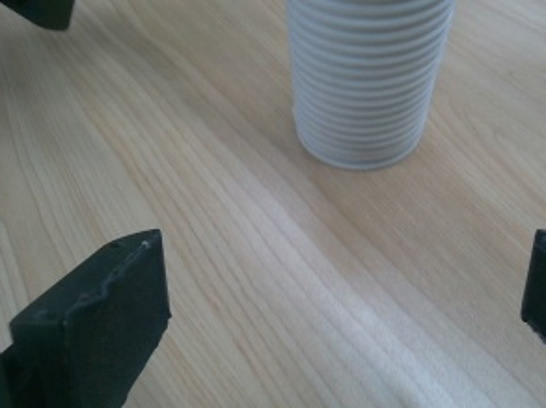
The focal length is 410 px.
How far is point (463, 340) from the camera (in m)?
0.166
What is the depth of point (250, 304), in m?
0.178
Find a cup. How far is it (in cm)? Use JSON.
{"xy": [366, 41], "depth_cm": 15.4}
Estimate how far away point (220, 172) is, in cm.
22.1
